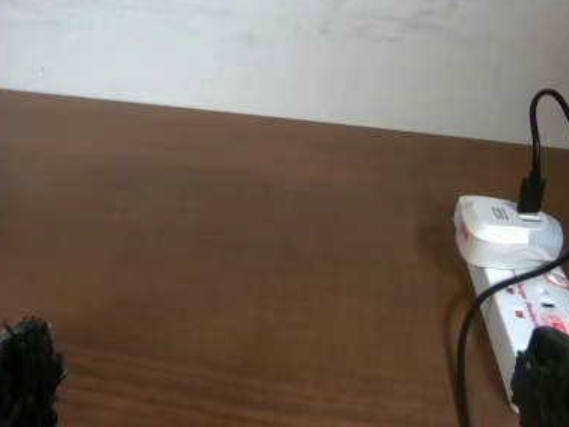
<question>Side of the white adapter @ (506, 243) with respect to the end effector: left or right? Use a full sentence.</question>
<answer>To grasp the white adapter @ (506, 243), the jaws have to slide right.</answer>
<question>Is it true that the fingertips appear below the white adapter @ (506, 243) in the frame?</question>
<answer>Yes.</answer>
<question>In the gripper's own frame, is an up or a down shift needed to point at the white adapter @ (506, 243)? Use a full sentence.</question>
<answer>For pointing at the white adapter @ (506, 243), the required vertical shift in the tool frame is down.</answer>
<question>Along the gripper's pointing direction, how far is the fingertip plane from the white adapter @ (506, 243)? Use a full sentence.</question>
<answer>Depth-wise, along the approach, the white adapter @ (506, 243) lies in front of the fingers by 0.221 metres.</answer>
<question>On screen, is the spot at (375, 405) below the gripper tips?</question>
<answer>Yes.</answer>
